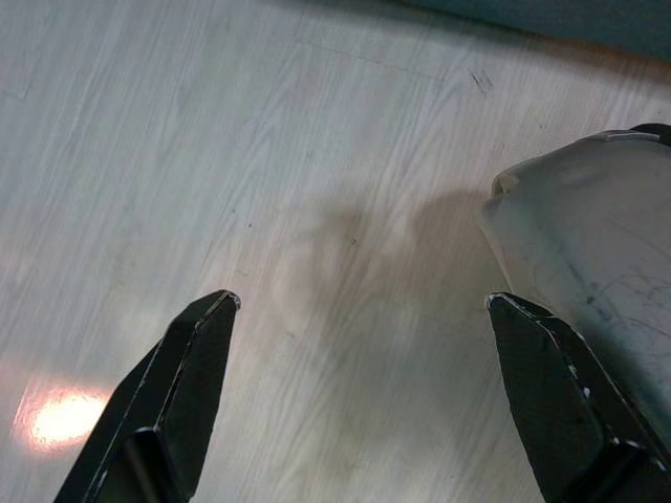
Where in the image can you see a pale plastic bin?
(592, 263)

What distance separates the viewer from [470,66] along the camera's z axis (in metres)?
0.414

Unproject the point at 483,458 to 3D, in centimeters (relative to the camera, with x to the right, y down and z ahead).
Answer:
(12.4, 17.9, 37.4)

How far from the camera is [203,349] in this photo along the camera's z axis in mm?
87

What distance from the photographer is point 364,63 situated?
1.442 feet

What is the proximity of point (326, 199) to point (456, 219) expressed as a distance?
12.9 centimetres

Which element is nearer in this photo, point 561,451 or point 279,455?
point 561,451

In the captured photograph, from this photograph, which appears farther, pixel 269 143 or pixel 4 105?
pixel 4 105

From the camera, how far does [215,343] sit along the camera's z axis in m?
0.095

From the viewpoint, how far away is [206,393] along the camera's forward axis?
8.8 centimetres

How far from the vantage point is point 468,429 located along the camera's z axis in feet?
1.247

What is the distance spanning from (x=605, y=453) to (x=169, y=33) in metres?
0.579

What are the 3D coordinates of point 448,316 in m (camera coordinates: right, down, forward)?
(0.098, 0.059, 0.396)

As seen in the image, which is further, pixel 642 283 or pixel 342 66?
pixel 342 66

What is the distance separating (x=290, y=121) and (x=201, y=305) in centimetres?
38.9

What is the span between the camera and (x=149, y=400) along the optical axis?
6.9 cm

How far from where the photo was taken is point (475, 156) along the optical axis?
0.404m

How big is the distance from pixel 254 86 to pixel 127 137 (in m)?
0.170
